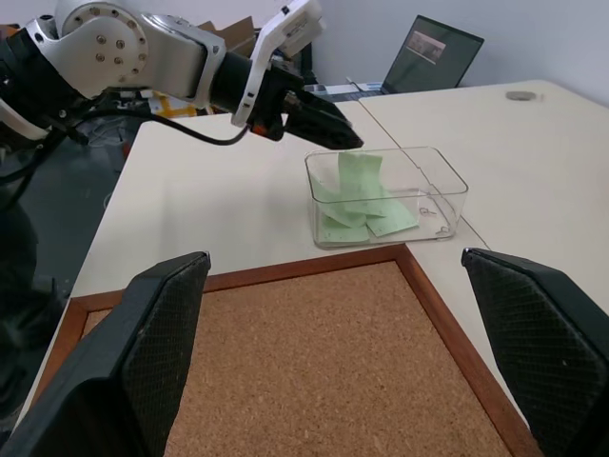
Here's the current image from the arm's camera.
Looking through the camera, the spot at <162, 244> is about 16 inches away.
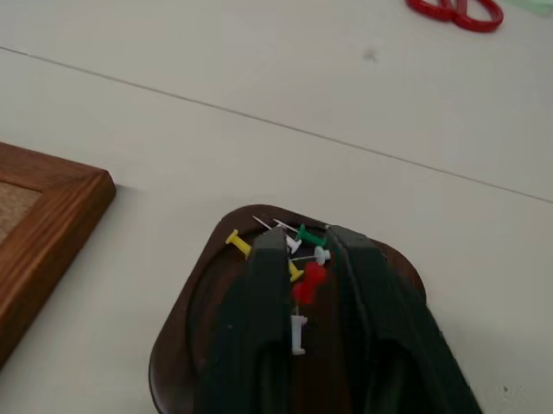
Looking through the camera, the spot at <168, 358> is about 5 inches away.
